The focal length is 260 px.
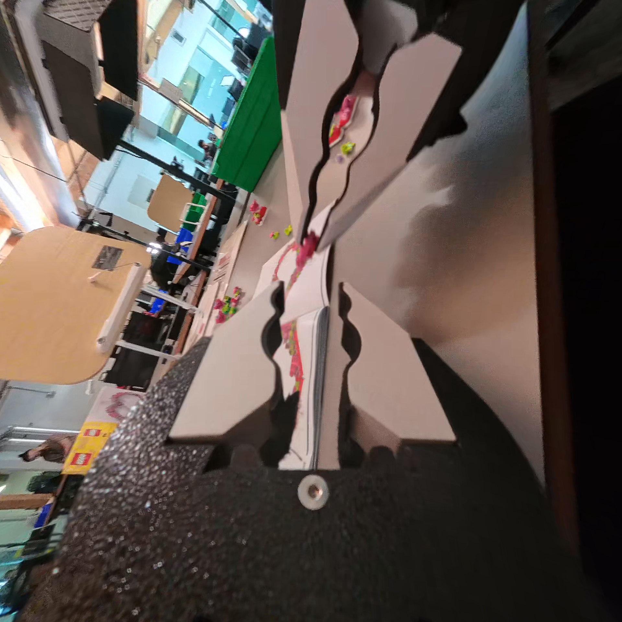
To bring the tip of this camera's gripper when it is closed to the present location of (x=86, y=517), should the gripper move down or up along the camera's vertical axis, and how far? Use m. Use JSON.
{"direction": "down", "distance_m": 0.054}

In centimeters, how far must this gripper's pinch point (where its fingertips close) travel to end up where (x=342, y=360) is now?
6.3

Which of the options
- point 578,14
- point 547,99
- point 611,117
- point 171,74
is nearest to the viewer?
point 611,117

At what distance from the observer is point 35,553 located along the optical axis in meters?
3.617

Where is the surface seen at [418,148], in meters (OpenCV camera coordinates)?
(0.048, -0.073, 0.117)

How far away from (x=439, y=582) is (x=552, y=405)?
0.271 ft

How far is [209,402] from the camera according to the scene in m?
0.071

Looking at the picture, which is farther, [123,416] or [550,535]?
[123,416]

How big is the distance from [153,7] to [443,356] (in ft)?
24.703

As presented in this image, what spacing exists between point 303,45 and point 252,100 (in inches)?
21.05

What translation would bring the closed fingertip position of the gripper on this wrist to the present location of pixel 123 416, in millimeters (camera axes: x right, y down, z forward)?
(-355, 215, 341)

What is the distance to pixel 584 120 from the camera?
113 mm

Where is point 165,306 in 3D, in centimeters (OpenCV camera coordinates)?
(-204.6, -6.6, 365.8)

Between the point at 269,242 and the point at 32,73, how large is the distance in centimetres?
52.8

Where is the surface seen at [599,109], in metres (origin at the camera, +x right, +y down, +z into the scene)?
(0.122, -0.085, 0.110)

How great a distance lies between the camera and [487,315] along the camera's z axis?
0.381ft

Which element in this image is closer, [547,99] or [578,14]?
[547,99]

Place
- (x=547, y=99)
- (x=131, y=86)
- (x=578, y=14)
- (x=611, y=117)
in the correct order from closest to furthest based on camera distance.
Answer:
(x=611, y=117), (x=547, y=99), (x=131, y=86), (x=578, y=14)

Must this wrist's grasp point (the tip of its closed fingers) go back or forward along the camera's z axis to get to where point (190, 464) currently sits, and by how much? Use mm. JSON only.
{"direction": "back", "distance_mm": 95}

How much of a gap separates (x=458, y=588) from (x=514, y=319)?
0.325ft

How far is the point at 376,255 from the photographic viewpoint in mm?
190

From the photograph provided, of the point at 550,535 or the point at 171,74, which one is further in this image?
the point at 171,74

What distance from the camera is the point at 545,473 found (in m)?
0.086

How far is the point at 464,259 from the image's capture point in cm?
13.4

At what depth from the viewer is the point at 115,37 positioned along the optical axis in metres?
0.563

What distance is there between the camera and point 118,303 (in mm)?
523
